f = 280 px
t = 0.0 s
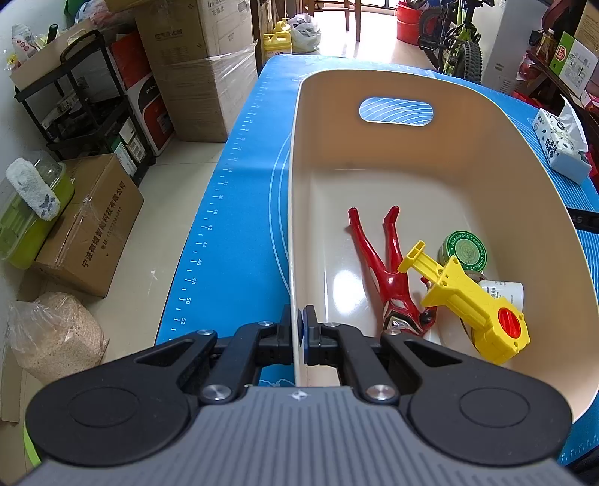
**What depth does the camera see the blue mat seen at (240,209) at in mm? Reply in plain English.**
The blue mat seen at (240,209) is at a depth of 284 mm.

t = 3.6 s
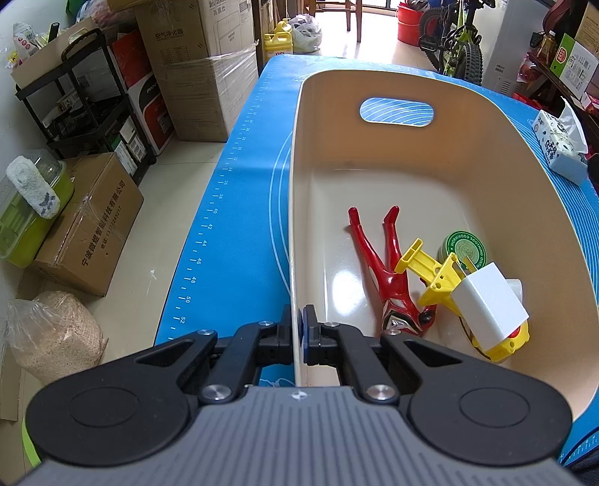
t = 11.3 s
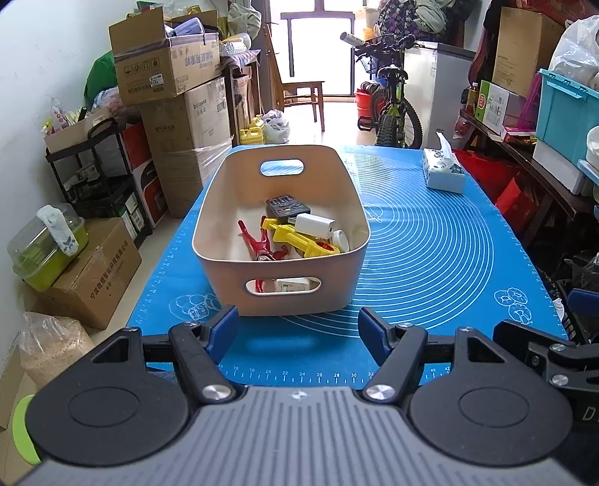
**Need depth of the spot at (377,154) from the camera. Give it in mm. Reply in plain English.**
In camera coordinates, the spot at (377,154) has a depth of 733 mm.

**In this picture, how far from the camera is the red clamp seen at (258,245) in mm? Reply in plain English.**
The range from the camera to the red clamp seen at (258,245) is 421 mm.

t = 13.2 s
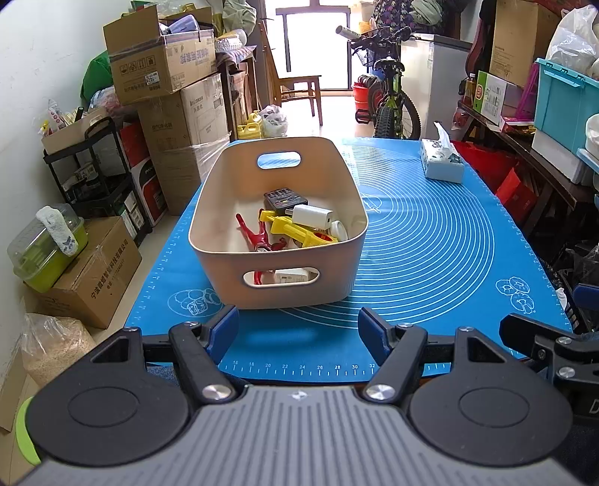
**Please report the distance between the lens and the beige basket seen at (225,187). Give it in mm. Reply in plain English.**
Measured from the camera, the beige basket seen at (225,187) is 469 mm away.

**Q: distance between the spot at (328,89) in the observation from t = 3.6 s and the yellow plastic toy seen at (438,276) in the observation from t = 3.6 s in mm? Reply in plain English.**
A straight line from the spot at (328,89) in the observation from t = 3.6 s to the yellow plastic toy seen at (438,276) in the observation from t = 3.6 s would be 186 mm long.

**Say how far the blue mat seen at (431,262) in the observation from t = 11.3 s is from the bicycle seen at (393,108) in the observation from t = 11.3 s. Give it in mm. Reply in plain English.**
The distance separating the blue mat seen at (431,262) in the observation from t = 11.3 s and the bicycle seen at (393,108) in the observation from t = 11.3 s is roughly 973 mm.

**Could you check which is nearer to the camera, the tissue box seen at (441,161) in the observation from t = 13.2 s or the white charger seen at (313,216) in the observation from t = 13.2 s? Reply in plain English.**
Measured from the camera, the closer of the tissue box seen at (441,161) in the observation from t = 13.2 s and the white charger seen at (313,216) in the observation from t = 13.2 s is the white charger.

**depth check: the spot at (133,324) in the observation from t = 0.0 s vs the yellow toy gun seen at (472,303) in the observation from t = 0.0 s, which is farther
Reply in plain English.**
Of the spot at (133,324) in the observation from t = 0.0 s and the yellow toy gun seen at (472,303) in the observation from t = 0.0 s, the more distant from the viewpoint is the spot at (133,324) in the observation from t = 0.0 s.

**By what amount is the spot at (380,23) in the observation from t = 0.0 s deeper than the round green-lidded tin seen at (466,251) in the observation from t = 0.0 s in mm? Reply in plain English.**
The depth offset of the spot at (380,23) in the observation from t = 0.0 s relative to the round green-lidded tin seen at (466,251) in the observation from t = 0.0 s is 1636 mm.

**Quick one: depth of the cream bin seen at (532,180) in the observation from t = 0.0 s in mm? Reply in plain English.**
The depth of the cream bin seen at (532,180) in the observation from t = 0.0 s is 169 mm.

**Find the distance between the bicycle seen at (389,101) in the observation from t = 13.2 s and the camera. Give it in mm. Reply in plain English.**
The depth of the bicycle seen at (389,101) in the observation from t = 13.2 s is 1101 mm.

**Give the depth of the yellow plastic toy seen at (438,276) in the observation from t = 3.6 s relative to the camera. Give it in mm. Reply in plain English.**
The camera is separated from the yellow plastic toy seen at (438,276) in the observation from t = 3.6 s by 169 mm.

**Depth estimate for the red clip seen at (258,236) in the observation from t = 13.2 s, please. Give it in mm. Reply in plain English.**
The depth of the red clip seen at (258,236) in the observation from t = 13.2 s is 416 mm.

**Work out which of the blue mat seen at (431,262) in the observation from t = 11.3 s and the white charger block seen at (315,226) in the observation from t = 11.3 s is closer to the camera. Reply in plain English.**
Comparing the blue mat seen at (431,262) in the observation from t = 11.3 s with the white charger block seen at (315,226) in the observation from t = 11.3 s, the nearer to the camera is the white charger block.

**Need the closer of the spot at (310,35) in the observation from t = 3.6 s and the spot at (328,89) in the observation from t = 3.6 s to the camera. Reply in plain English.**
In the comparison between the spot at (310,35) in the observation from t = 3.6 s and the spot at (328,89) in the observation from t = 3.6 s, the closer to the camera is the spot at (328,89) in the observation from t = 3.6 s.

